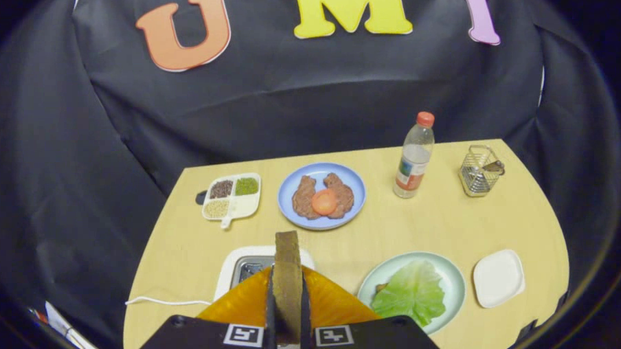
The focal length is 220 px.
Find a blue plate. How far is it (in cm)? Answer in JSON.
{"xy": [315, 170], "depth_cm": 57.8}
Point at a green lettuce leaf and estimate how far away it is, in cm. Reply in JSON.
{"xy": [410, 297], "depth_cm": 27.8}
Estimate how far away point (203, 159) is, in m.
0.777
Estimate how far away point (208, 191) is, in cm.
56.4
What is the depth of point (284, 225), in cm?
47.7
